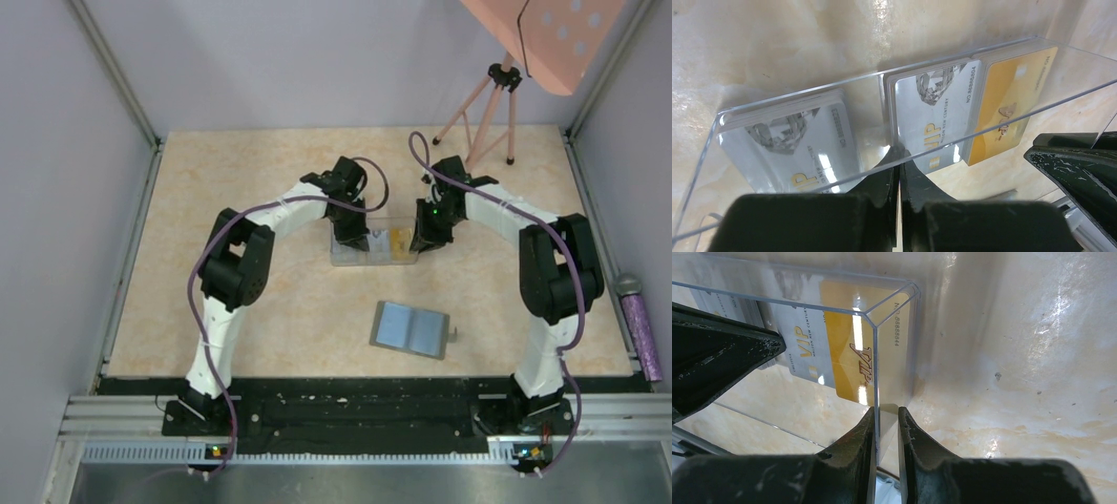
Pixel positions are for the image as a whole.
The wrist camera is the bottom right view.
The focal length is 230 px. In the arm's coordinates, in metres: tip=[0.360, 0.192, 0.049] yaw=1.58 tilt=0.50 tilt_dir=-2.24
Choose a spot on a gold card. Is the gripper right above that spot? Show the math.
Gold card: at (845, 357)
Going straight down, the gripper lands at: (898, 395)
Error right in the image ≈ -0.037 m
Error up in the image ≈ 0.027 m
Image right, in the arm's axes = (cos(yaw), sin(yaw)) = (cos(1.58), sin(1.58)) = (-0.009, 1.000)
Image up, in the arm's axes = (-sin(yaw), cos(yaw)) = (-1.000, -0.009)
Move = error right × image right + error up × image up = -0.037 × (-0.009, 1.000) + 0.027 × (-1.000, -0.009) = (-0.027, -0.037) m
New position = tip + move = (0.360, 0.192) + (-0.027, -0.037) = (0.333, 0.155) m
Length of the move = √((-0.027)² + (-0.037)²) = 0.046 m
Lined up (within 0.02 m)? 0.046 ≥ 0.02, so no
